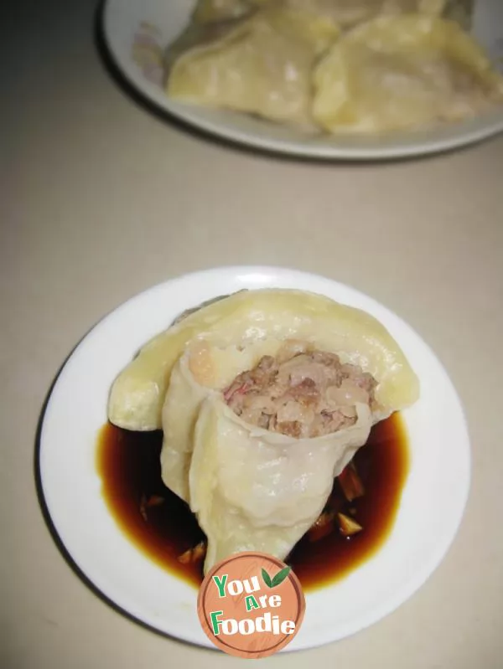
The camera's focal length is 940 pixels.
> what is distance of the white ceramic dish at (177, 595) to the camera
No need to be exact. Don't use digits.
Two hundred eighty-five millimetres.
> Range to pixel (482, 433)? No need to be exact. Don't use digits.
Three hundred forty-five millimetres.
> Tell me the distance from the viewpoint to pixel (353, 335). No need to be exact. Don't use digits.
Three hundred twenty-five millimetres.
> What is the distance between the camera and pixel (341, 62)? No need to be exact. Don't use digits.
Four hundred twenty-three millimetres.
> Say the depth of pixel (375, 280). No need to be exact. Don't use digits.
Three hundred ninety-one millimetres.
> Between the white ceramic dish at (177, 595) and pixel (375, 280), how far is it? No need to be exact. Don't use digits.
One hundred sixty-five millimetres.
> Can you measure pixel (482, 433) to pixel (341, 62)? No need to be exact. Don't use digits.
One hundred eighty-three millimetres.
